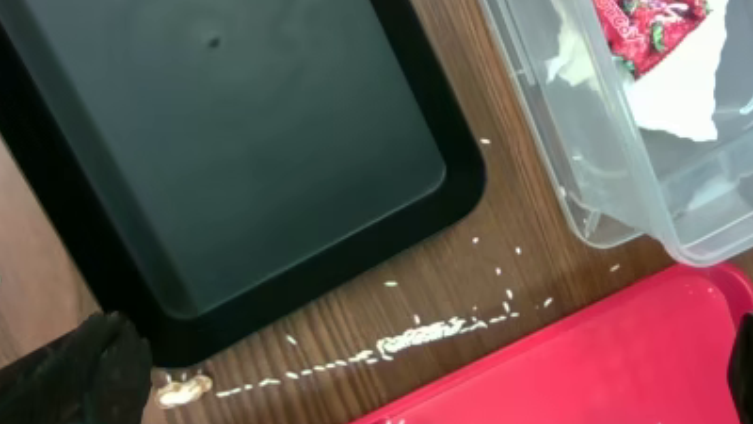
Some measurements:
1. Which side border of the image, right or left, has less space between it and the black tray near (240, 140)?
Left
2. If the robot shifts sideways to the camera's left, does it go toward or away from the black tray near (240, 140)?
Toward
